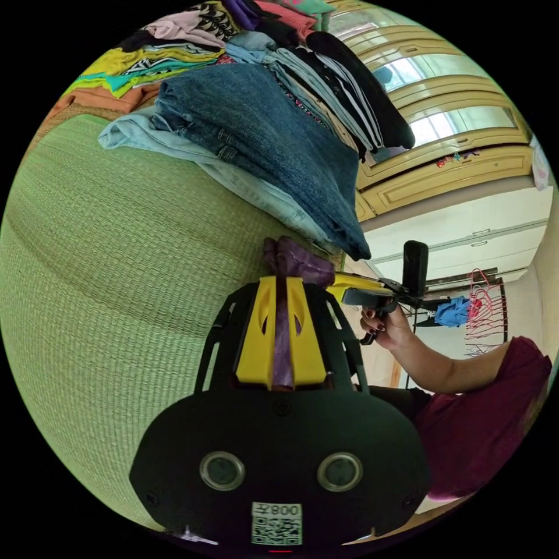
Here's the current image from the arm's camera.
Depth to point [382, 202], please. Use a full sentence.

Along the camera's viewing axis, point [382, 202] is 1462 millimetres out.

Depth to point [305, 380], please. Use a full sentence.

Along the camera's viewing axis, point [305, 380] is 63 millimetres out.

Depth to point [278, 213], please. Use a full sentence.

Along the camera's viewing axis, point [278, 213] is 333 millimetres out.

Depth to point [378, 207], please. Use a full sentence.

Along the camera's viewing axis, point [378, 207] is 1561 millimetres out.

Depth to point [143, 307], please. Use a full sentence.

Along the camera's viewing axis, point [143, 307] is 194 millimetres out.

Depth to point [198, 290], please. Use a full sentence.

Along the camera's viewing axis, point [198, 290] is 252 millimetres out.

